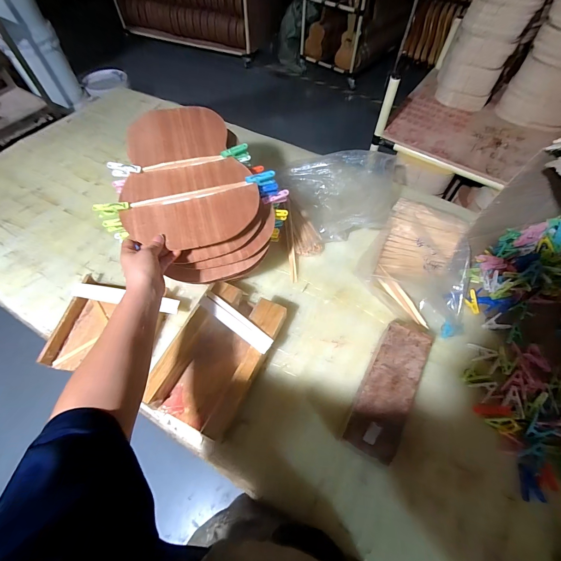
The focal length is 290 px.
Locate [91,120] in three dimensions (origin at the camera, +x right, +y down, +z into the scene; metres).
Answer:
(-0.669, -0.568, 1.034)

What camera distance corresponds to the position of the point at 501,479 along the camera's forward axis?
499 mm

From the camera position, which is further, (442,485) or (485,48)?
(485,48)

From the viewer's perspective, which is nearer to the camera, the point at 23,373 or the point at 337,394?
the point at 337,394

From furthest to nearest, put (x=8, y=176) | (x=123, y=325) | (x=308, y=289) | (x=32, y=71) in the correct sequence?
(x=32, y=71) > (x=8, y=176) > (x=308, y=289) > (x=123, y=325)

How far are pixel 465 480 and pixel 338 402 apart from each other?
24.2cm

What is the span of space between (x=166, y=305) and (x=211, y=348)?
13.3 cm

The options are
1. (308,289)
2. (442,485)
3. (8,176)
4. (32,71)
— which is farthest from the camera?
(32,71)

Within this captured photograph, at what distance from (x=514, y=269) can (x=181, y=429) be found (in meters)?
0.820

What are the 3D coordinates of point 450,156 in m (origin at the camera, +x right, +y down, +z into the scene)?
(0.530, -0.388, 0.912)

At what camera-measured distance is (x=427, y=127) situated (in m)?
0.991

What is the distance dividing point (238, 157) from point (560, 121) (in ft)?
3.825

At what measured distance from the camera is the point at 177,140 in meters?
0.587

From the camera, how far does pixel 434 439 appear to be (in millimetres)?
533

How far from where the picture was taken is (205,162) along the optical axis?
0.571 m

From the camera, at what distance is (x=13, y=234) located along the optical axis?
774 millimetres

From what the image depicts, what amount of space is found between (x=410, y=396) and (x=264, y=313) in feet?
1.008

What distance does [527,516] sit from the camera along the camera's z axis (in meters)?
0.474

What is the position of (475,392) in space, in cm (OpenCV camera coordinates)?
(38.2, 21.9, 57.2)

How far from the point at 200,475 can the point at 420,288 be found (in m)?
1.101

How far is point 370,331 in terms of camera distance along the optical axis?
25.13 inches

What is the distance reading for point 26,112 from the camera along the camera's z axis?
161.8cm

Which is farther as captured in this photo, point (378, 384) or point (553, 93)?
point (553, 93)
